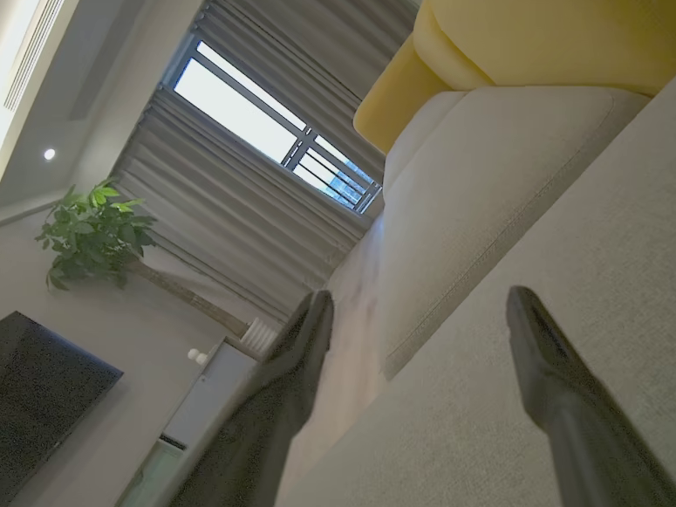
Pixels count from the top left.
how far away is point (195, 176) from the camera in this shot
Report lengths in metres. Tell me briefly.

Depth: 3.99 meters.

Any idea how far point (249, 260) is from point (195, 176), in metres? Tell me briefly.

0.85 meters

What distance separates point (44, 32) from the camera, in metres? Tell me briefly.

The camera is 2.91 meters from point (44, 32).

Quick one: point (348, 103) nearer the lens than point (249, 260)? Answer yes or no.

yes

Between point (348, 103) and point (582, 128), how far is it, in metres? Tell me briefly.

Roughly 3.23 meters in a straight line.

